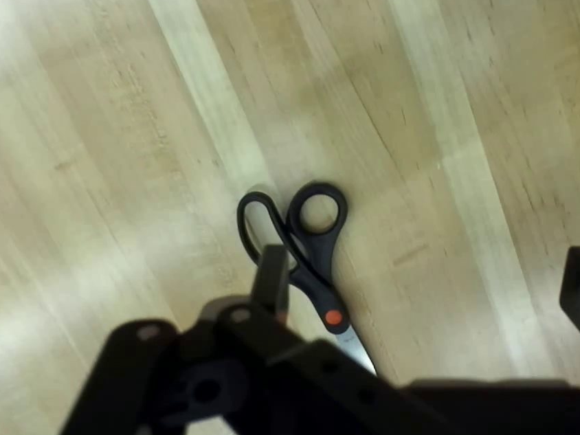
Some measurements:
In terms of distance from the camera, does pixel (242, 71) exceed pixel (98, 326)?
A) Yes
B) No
B
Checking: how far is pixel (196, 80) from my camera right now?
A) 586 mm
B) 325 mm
B
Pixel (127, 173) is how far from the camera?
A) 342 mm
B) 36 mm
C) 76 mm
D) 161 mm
A
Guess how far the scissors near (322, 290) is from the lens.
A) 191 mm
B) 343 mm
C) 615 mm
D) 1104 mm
B
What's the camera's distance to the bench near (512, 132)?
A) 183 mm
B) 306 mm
B
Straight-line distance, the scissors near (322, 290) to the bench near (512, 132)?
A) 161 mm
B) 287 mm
A
